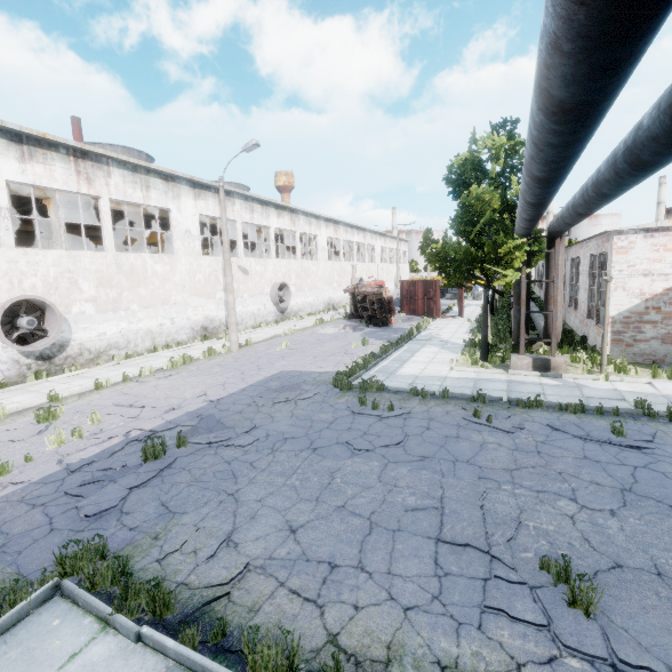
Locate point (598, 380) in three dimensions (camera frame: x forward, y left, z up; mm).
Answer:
(12044, -8631, -1427)

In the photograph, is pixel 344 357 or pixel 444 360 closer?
pixel 444 360

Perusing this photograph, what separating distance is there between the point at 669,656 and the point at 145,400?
12.6 m

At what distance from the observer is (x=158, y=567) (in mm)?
5008

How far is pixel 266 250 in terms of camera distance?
59.5 meters

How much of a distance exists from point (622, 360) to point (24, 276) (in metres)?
23.9

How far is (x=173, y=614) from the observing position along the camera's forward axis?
13.9ft

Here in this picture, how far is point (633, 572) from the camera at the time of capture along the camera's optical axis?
4584 mm

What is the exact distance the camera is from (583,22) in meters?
1.61

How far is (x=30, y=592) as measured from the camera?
4709 millimetres

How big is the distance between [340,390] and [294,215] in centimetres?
2452

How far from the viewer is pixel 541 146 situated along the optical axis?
11.0 feet

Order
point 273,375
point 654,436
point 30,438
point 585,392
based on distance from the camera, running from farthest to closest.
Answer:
point 273,375
point 585,392
point 30,438
point 654,436

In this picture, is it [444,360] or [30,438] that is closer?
[30,438]

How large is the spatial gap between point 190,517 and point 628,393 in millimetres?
11909

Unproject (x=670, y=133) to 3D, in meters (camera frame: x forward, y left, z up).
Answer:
(3.16, -2.96, 1.80)

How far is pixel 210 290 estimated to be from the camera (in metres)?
23.9

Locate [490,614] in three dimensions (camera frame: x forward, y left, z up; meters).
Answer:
(4.13, -1.71, -3.06)

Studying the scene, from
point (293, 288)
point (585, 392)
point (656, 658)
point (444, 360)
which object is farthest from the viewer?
point (293, 288)

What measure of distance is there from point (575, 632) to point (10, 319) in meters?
19.1

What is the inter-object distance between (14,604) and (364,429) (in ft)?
21.4

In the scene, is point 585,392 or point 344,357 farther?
point 344,357

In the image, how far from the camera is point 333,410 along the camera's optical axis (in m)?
10.4
